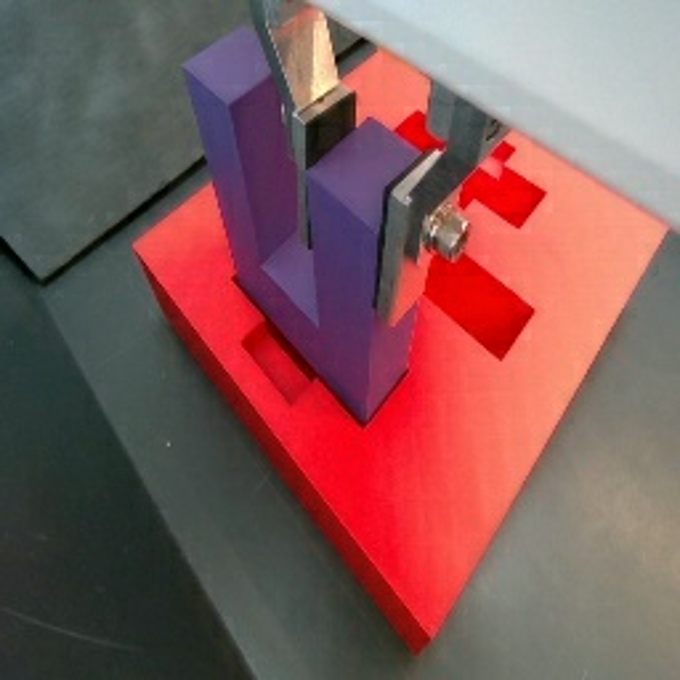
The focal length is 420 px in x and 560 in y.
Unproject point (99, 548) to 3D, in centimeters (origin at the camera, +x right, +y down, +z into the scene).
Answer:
(-9.7, 6.5, 17.3)

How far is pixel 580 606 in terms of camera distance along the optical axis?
0.663 feet

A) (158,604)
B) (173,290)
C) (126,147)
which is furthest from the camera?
(126,147)

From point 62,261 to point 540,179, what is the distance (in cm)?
35.0

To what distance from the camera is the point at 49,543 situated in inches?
5.94

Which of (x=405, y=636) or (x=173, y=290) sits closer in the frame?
(x=405, y=636)

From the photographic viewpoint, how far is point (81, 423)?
232 mm

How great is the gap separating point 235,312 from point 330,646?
0.136 meters

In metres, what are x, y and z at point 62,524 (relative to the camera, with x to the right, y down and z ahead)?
(-0.107, 0.054, 0.164)

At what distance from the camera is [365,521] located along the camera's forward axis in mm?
174

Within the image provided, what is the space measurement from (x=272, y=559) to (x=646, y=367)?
24.5 centimetres

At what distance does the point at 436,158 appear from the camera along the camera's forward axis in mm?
114

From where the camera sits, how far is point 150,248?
0.829 ft

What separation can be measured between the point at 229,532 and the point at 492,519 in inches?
5.38

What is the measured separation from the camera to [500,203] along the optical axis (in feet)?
0.934

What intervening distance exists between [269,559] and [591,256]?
0.218 metres

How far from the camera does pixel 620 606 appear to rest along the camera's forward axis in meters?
0.202

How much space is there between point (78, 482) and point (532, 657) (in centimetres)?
22.2

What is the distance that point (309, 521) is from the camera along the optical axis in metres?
0.228

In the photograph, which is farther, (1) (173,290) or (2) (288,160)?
(1) (173,290)

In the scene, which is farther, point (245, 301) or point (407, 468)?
point (245, 301)

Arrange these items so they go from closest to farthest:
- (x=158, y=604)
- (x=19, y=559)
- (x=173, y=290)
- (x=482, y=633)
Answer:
(x=19, y=559) → (x=158, y=604) → (x=482, y=633) → (x=173, y=290)

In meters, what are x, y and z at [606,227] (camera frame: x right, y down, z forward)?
(0.161, -0.051, 0.242)
